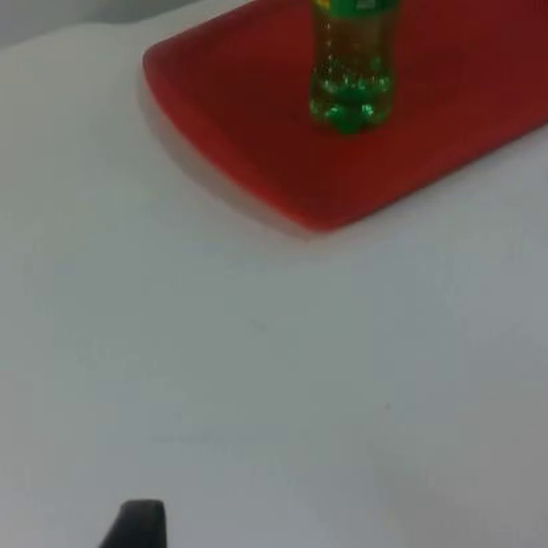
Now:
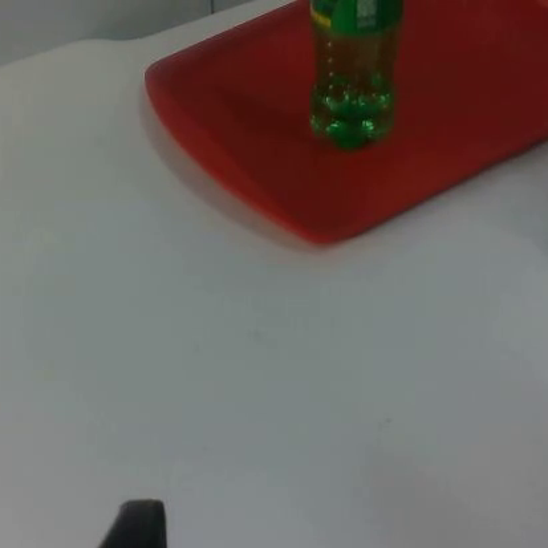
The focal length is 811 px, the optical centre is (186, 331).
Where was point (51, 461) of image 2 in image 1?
[49, 448]
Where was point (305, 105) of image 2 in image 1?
[305, 89]
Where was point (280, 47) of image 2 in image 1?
[279, 30]
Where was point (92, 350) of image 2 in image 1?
[90, 338]
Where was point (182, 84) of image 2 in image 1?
[180, 68]
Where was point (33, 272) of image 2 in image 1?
[31, 259]
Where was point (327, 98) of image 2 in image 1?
[326, 82]
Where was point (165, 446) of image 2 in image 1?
[163, 433]
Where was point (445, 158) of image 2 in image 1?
[445, 142]
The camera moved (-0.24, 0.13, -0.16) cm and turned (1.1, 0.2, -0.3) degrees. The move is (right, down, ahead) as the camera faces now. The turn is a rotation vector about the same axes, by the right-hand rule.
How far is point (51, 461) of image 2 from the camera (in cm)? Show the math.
Match in image 1: (49, 448)
Lens distortion: small
Corrected for the turn = (49, 448) rotated by (-1.1, -0.2, 0.3) degrees = (45, 463)
Shift in x = 45 − 51 = -6 px, too small to triangulate
Depth by eye ≈ 46.4 cm
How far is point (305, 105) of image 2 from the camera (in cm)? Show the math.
Match in image 1: (305, 89)
Lens distortion: small
Corrected for the turn = (305, 89) rotated by (-1.1, -0.2, 0.3) degrees = (303, 107)
Shift in x = 303 − 305 = -2 px, too small to triangulate
Depth by eye ≈ 64.3 cm
